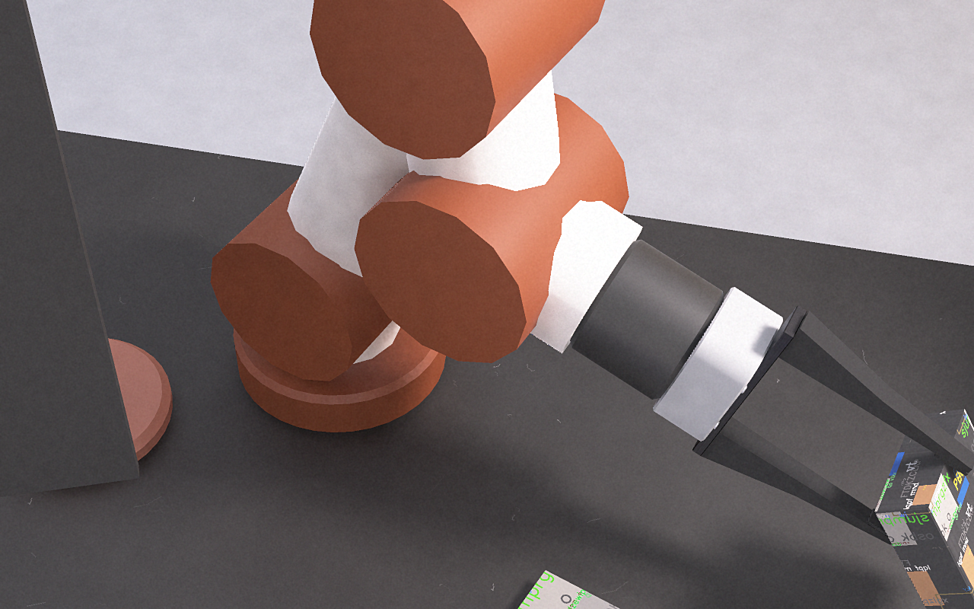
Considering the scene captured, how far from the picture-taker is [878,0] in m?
2.454

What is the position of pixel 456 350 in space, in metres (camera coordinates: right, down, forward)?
(-0.017, 0.025, 0.801)

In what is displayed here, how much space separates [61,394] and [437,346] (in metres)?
0.211

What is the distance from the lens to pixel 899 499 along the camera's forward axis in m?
0.750

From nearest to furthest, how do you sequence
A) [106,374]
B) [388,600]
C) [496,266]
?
1. [106,374]
2. [496,266]
3. [388,600]

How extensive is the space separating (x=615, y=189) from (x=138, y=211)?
0.440 m

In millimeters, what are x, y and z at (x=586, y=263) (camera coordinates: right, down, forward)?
(52, -22, 764)

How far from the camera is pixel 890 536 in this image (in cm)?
75.7

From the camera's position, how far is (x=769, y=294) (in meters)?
1.045

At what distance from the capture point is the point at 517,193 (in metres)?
0.755

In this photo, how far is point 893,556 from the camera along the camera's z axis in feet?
2.907

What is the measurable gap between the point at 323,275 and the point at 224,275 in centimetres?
7.9

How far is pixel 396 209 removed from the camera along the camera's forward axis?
29.68 inches

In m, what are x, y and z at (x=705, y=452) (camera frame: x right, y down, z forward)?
(0.123, 0.083, 0.829)

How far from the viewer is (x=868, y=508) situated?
2.673ft

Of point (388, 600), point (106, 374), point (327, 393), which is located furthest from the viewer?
point (327, 393)

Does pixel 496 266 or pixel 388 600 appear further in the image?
pixel 388 600

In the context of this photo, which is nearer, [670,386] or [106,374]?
[106,374]

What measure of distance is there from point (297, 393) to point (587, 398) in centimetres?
19.1

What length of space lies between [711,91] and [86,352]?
171.9cm

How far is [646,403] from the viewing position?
3.183 feet

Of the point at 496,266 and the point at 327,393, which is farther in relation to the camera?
the point at 327,393

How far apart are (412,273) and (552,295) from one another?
0.248ft
